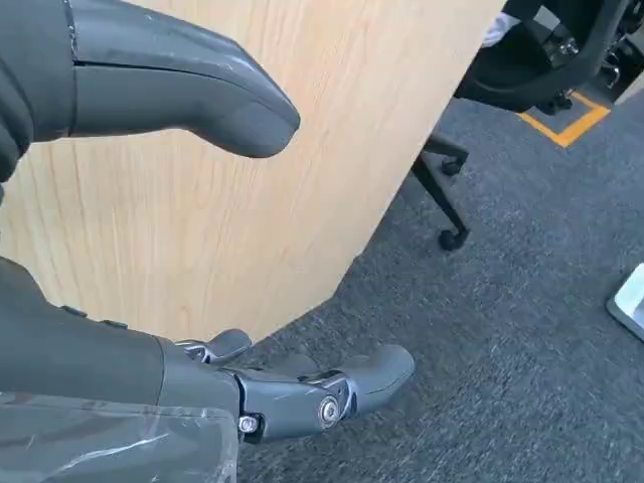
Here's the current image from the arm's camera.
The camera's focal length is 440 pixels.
Of pixel (460, 345) and pixel (575, 100), the one sitting further away is pixel (575, 100).
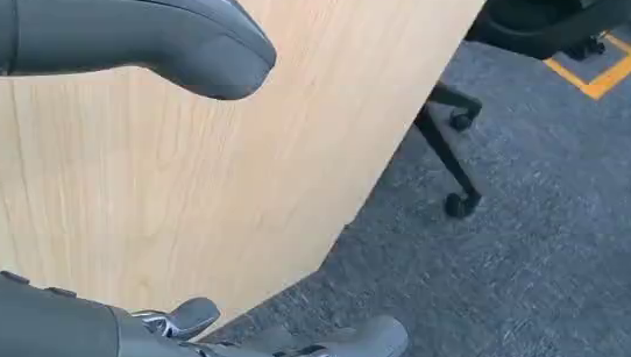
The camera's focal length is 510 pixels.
Of pixel (495, 171) and pixel (85, 130), the one sitting further away is pixel (495, 171).
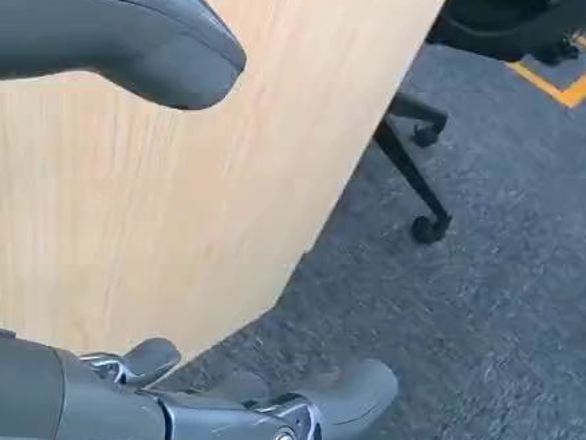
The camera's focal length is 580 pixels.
Of pixel (398, 272) and pixel (266, 256), the one sitting further away is pixel (398, 272).
